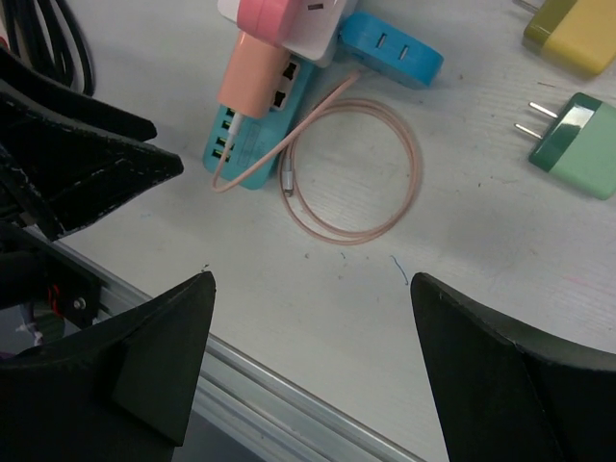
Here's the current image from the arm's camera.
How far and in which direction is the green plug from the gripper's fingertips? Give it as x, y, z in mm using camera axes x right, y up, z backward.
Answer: (136, 63, -44)
